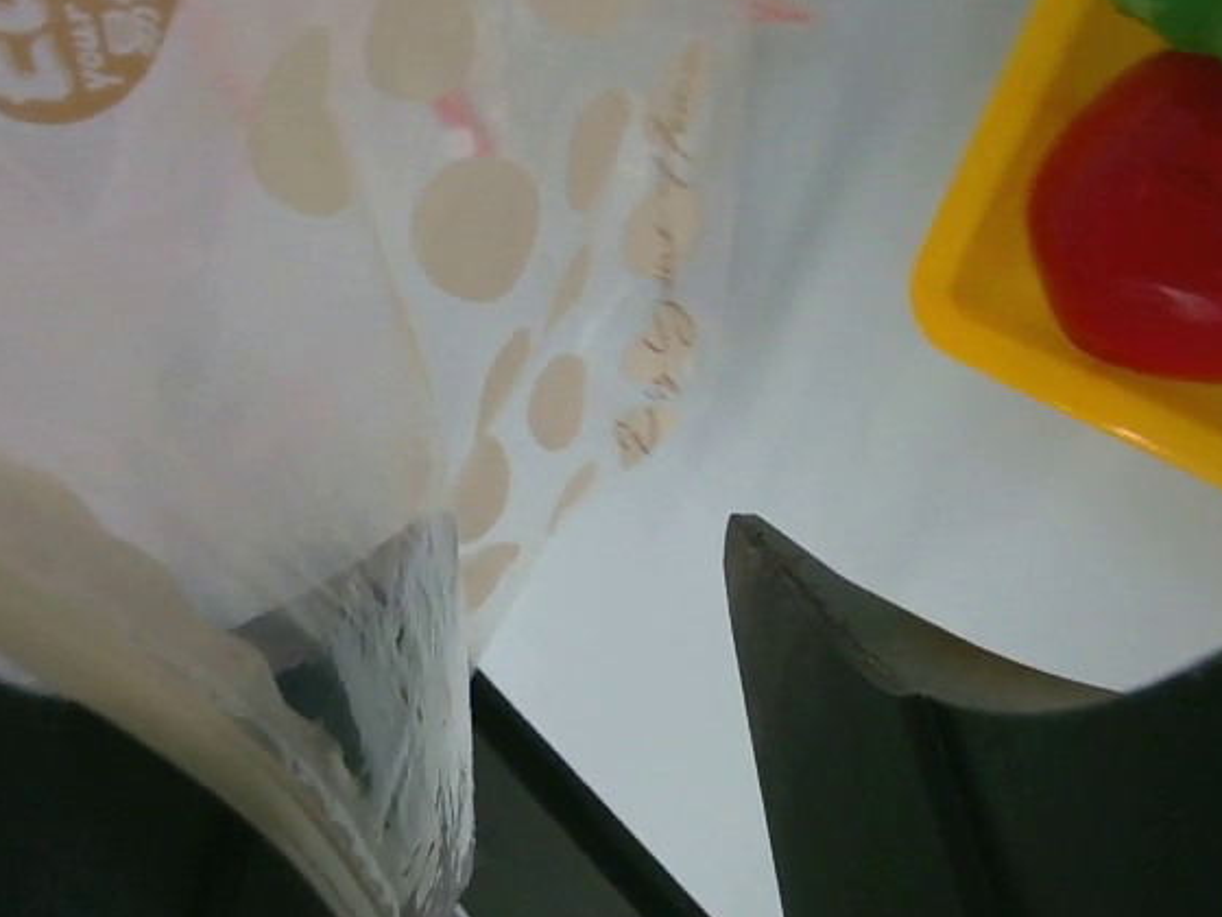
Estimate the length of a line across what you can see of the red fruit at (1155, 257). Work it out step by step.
Real span: about 7.0 cm
Edge pixels: (1155, 57), (1155, 374)
Apparent span = 374 - 57 = 317 px
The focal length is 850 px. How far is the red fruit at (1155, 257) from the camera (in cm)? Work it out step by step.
Depth = focal length * real span / apparent span = 850 * 7.0 / 317 = 18.8 cm
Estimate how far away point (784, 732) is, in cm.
11.4
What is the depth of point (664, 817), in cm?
40.6
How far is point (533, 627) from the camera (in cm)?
44.7
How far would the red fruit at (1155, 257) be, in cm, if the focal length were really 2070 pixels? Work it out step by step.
Depth = focal length * real span / apparent span = 2070 * 7.0 / 317 = 45.7 cm
